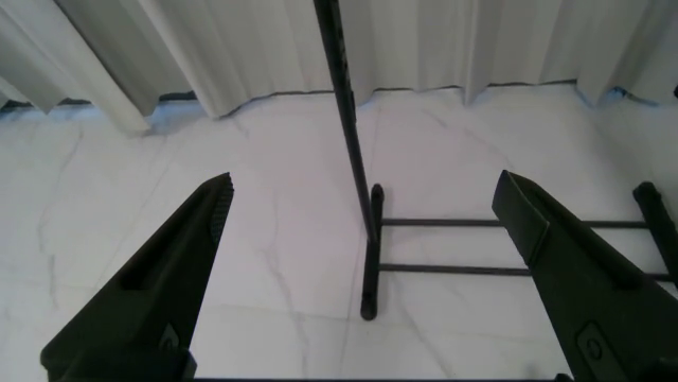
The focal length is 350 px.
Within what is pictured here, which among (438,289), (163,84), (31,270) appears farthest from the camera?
(163,84)

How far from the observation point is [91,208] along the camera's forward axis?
1225 millimetres

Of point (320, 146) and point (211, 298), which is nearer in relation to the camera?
point (211, 298)

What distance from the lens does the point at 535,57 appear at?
1.171 meters

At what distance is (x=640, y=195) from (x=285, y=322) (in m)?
0.984

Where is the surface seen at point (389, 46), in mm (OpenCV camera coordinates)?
(190, -521, 1224)

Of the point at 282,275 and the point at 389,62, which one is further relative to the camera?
the point at 389,62

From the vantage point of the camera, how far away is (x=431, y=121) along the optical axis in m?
1.223

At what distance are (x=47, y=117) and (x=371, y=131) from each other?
5.053ft

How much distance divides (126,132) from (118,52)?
1.140 ft

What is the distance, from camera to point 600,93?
43.64 inches

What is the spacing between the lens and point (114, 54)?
1.225 meters

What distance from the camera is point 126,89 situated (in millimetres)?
1282

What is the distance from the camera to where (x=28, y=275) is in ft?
3.605

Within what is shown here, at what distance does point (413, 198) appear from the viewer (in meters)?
1.041

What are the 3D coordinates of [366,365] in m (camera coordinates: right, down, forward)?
(0.069, 0.392, 0.791)

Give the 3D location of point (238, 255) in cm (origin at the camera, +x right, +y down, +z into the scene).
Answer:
(-28.5, 18.2, 102.4)

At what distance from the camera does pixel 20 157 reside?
1.477 metres

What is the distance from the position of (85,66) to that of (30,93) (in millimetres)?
559

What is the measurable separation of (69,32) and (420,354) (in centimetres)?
137.5

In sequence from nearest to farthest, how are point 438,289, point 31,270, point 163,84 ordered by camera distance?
point 438,289, point 31,270, point 163,84

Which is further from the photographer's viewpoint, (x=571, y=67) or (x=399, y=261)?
(x=571, y=67)

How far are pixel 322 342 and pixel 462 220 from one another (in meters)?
0.494
